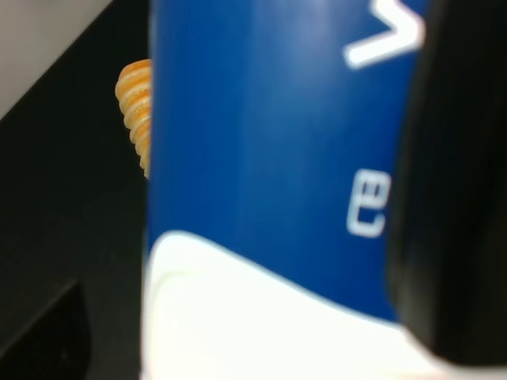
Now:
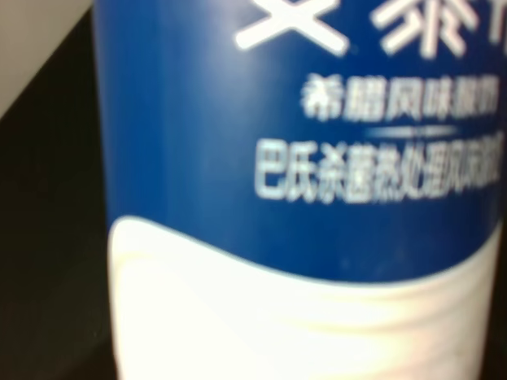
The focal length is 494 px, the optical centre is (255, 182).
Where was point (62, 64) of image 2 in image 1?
[56, 77]
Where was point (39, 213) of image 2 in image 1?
[28, 204]
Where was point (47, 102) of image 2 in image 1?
[41, 109]
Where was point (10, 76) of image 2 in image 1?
[10, 84]
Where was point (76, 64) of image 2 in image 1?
[69, 78]
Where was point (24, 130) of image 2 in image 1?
[18, 132]
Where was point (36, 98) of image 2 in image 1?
[31, 105]
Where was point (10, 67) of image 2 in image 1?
[10, 77]
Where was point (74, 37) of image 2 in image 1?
[69, 55]
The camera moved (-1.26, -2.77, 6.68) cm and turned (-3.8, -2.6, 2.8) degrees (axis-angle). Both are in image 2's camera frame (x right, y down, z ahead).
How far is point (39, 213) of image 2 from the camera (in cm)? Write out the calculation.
In image 1: (28, 204)
Lens distortion: small
Without the rotation = (28, 204) rotated by (3.8, 2.6, -2.8) degrees = (55, 181)
Shift in y = 181 - 213 = -32 px
Pixels from centre = 181 - 182 = -1 px
Depth = (focal length * move down - pixels from centre * move ahead) / shift = (494 * (-2.77) - (-1) * 6.68) / (-32) = (-1368.38 - (-6.68)) / (-32) = -1361.7 / (-32) = 42.6 cm
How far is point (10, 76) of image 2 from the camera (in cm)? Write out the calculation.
In image 1: (10, 84)
Lens distortion: small
Without the rotation = (10, 84) rotated by (3.8, 2.6, -2.8) degrees = (29, 64)
Shift in x = 29 - 10 = 19 px
Pixels from centre = 29 - 255 = -226 px
Depth = (focal length * move right - pixels from centre * move ahead) / shift = (494 * (-1.26) - (-226) * 6.68) / 19 = (-622.44 - (-1509.68)) / 19 = 887.24 / 19 = 46.7 cm
